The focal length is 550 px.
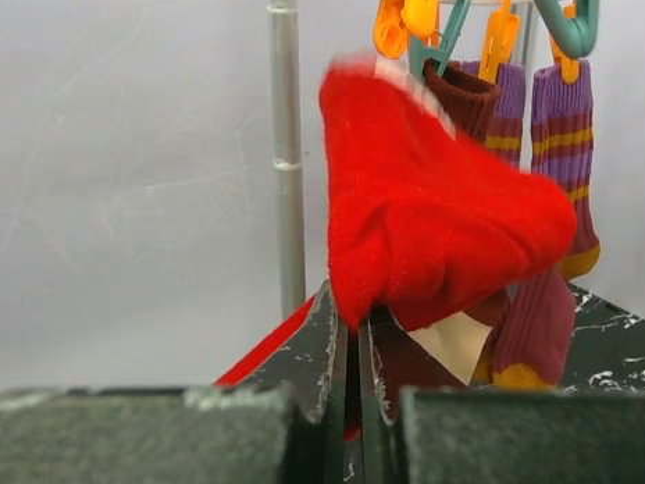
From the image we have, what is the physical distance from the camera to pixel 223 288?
61.6 centimetres

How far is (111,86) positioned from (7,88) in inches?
3.13

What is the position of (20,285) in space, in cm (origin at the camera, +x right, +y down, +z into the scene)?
(-27.5, 3.9, 51.4)

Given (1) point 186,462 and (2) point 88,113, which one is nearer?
(1) point 186,462

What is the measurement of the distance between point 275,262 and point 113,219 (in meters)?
0.186

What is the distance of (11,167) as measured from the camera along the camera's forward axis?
0.476m

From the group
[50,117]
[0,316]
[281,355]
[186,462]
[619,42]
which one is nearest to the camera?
[186,462]

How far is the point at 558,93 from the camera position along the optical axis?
0.415 m

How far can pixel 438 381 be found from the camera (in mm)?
80

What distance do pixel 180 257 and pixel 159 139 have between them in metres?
0.126

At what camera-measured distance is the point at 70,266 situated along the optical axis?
1.736 ft

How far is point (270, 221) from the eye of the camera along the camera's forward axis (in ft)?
2.025

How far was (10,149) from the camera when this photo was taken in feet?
1.543

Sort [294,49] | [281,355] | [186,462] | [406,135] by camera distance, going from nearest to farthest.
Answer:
[186,462] → [281,355] → [406,135] → [294,49]

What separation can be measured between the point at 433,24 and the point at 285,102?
0.236 m

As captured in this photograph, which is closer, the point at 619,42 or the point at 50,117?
the point at 50,117

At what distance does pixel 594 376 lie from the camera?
581 millimetres

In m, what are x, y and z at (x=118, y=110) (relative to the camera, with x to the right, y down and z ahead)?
(-0.183, -0.119, 0.500)

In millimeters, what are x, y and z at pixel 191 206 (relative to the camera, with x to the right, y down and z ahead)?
(-134, -37, 567)

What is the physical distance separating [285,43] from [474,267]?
12.49 inches

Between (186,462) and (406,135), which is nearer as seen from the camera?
(186,462)

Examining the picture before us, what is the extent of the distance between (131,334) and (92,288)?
2.65 inches

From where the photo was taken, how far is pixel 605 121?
64.5cm
